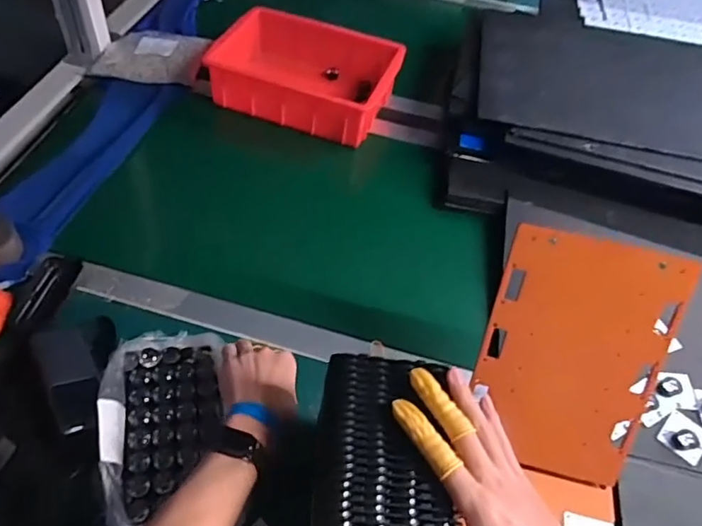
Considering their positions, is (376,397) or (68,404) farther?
(68,404)

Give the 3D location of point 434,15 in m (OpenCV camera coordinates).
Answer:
(0.192, -0.587, 1.319)

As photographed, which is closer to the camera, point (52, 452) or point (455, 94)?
point (52, 452)

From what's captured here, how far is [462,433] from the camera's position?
390 mm

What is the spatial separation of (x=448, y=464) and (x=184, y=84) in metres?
0.799

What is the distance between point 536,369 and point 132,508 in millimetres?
403

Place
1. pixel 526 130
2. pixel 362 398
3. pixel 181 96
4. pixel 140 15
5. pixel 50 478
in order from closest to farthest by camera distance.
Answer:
pixel 362 398 → pixel 50 478 → pixel 526 130 → pixel 181 96 → pixel 140 15

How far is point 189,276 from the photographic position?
3.787ft

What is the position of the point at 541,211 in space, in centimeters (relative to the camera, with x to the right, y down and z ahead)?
(26.4, -7.2, 78.4)

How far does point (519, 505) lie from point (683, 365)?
16.90 inches

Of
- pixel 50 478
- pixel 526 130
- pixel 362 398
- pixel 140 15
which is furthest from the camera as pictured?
pixel 140 15

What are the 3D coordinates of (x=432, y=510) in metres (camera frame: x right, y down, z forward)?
(0.055, 0.172, 0.373)

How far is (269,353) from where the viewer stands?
541 mm

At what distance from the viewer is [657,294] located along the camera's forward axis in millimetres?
501

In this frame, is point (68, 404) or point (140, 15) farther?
point (140, 15)

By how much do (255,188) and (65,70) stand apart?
1.273 ft

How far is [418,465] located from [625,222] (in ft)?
1.897

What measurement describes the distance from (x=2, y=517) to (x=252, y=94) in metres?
0.666

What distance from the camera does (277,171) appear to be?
40.35 inches

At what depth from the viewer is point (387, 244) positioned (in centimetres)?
100.7

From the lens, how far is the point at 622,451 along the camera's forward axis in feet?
1.779

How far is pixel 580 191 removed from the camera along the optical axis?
796 mm

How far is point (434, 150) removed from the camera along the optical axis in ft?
2.982
